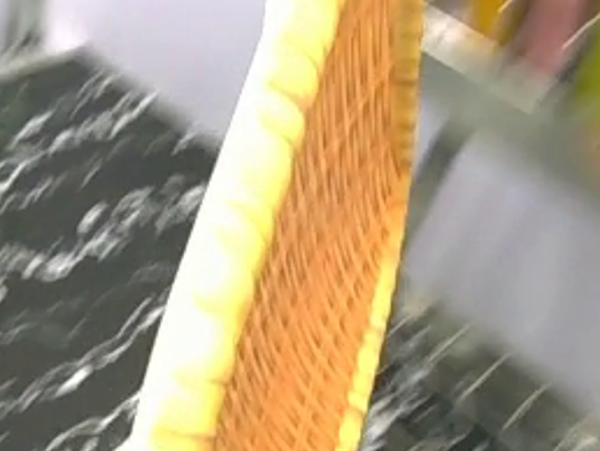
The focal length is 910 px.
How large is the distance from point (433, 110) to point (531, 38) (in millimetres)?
47

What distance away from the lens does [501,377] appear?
804mm

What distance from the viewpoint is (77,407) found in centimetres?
64.3

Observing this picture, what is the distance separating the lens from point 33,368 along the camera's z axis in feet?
2.159

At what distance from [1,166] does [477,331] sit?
1.506ft

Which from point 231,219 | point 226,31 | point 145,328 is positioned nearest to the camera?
point 231,219

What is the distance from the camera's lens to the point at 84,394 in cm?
65.4

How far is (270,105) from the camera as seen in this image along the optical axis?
0.411 ft

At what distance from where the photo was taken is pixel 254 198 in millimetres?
120

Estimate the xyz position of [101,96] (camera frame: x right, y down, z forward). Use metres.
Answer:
(-0.210, -0.136, 0.967)

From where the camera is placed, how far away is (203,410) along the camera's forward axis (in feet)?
0.361

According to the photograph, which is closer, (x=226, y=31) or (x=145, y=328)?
(x=145, y=328)

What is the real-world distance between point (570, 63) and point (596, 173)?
0.055 meters

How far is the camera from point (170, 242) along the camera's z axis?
82.1 centimetres

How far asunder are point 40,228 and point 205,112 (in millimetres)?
255

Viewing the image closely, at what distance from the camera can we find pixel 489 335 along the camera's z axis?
851 mm

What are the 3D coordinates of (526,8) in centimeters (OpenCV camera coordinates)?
(8.8, -8.5, 40.1)

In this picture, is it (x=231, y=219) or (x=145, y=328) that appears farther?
(x=145, y=328)

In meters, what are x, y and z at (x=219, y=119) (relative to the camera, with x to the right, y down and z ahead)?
(-0.084, -0.107, 0.961)

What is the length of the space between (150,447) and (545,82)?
333 millimetres

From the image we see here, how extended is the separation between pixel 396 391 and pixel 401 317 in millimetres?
78

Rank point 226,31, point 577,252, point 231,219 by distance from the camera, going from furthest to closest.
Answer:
point 226,31
point 577,252
point 231,219
